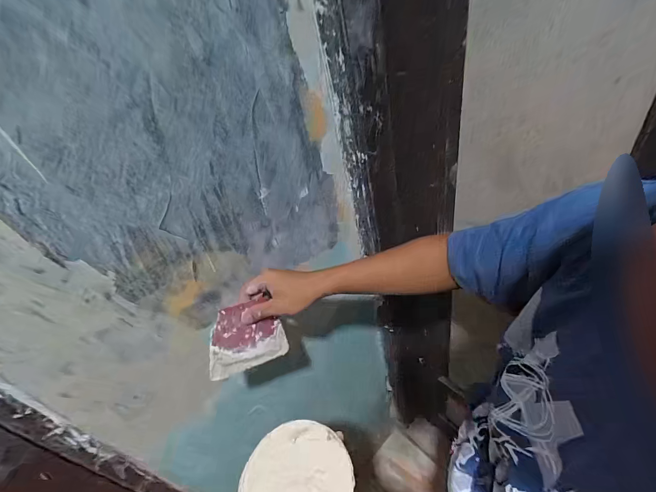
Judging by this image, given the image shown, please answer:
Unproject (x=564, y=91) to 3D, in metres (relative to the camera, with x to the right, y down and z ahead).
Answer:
(0.280, -0.183, 0.371)

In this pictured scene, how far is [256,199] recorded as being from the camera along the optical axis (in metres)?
0.503

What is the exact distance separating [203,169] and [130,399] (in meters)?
0.372

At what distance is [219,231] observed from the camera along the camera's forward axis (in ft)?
1.586

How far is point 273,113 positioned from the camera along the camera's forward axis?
0.467 metres

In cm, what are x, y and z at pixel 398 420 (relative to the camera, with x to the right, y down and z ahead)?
(28.1, 69.9, 125.7)

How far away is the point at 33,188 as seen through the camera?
325 mm

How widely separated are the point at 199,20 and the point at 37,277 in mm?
349

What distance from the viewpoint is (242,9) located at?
1.256 ft

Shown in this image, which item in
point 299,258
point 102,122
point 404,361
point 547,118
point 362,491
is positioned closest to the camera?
point 102,122

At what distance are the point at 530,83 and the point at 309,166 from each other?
331 millimetres

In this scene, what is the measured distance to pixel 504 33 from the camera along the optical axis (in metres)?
0.386

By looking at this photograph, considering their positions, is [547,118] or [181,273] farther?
[181,273]

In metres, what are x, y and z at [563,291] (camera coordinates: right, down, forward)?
(0.218, 0.042, 0.290)

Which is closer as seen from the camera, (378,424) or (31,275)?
(31,275)

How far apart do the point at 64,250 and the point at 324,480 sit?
425 mm

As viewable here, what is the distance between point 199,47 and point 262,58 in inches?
3.25

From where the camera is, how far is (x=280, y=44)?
0.434 m

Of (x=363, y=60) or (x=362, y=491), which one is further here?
(x=362, y=491)

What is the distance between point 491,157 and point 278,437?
52.0cm

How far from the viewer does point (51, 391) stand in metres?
0.407

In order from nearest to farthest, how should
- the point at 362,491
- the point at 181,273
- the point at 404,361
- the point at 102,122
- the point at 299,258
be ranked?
the point at 102,122
the point at 181,273
the point at 299,258
the point at 404,361
the point at 362,491

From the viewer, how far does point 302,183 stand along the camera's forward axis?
553 mm
